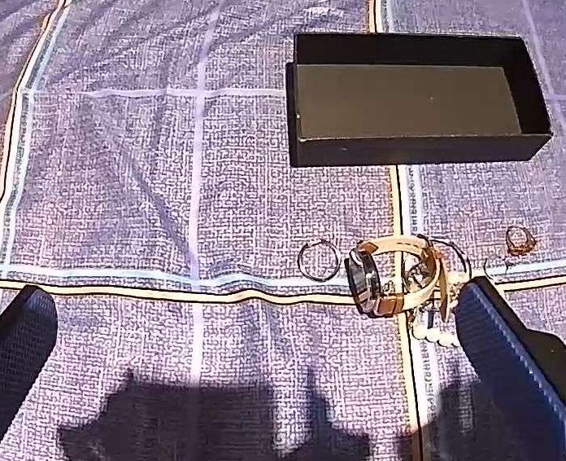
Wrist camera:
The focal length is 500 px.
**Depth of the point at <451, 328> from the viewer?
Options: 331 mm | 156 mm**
331 mm

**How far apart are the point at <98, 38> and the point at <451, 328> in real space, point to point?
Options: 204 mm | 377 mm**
377 mm

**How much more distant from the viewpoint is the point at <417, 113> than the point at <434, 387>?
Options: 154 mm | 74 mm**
74 mm

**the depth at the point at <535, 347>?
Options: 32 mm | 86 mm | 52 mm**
86 mm

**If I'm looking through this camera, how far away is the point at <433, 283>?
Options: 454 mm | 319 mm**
319 mm

